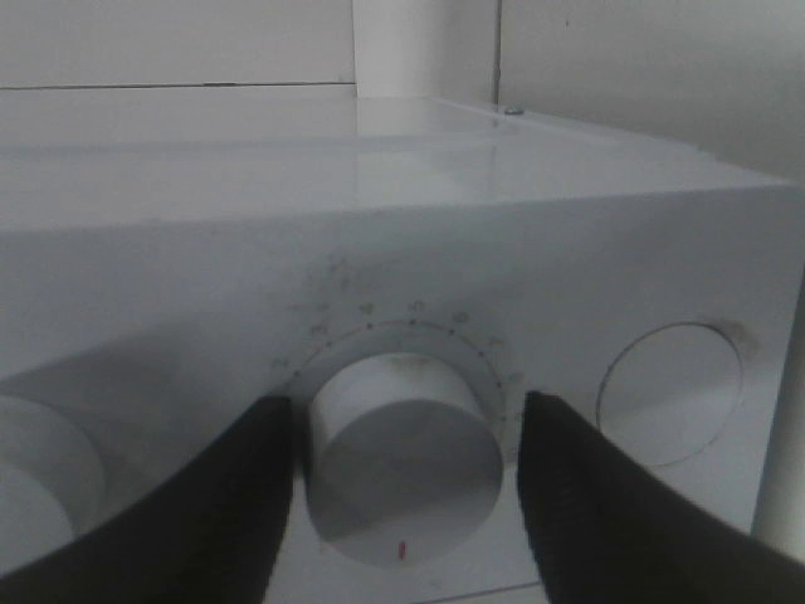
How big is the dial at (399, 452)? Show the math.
Physical span: about 3.9 cm
Opposite edges: (384, 353), (417, 562)
Apparent span = sqrt((417 - 384)^2 + (562 - 353)^2) = 212 px
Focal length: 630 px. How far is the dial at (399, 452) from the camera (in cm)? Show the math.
Distance from the camera = focal length * physical span / apparent span = 630 * 3.9 / 212 = 11.6 cm
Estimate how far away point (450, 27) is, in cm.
44.8
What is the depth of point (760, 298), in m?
0.14
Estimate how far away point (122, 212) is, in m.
0.11
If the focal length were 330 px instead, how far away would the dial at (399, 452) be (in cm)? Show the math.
Distance from the camera = focal length * physical span / apparent span = 330 * 3.9 / 212 = 6.1 cm
